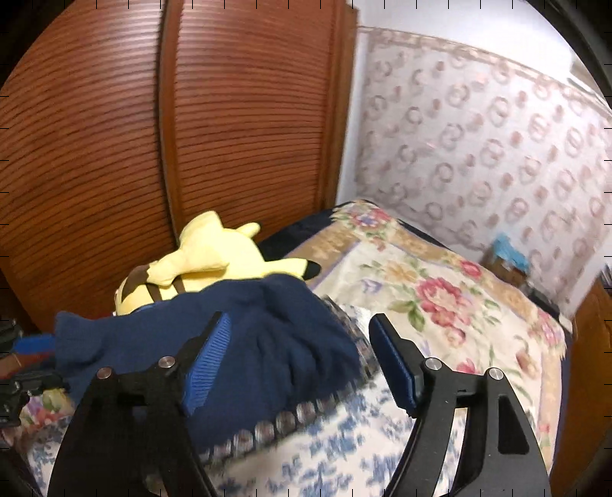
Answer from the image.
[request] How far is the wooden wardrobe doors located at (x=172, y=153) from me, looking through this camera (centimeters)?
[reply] 59.0 centimetres
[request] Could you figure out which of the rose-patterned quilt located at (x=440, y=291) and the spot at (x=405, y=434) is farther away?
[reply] the rose-patterned quilt located at (x=440, y=291)
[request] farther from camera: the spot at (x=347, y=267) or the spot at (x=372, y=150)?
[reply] the spot at (x=372, y=150)
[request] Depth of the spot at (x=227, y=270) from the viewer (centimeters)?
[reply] 51.9 centimetres
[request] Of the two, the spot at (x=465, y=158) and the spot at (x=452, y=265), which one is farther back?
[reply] the spot at (x=465, y=158)
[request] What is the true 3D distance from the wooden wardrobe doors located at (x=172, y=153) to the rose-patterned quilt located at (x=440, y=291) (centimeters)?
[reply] 108.6 centimetres
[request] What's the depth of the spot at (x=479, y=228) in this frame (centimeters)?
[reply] 141.4 centimetres
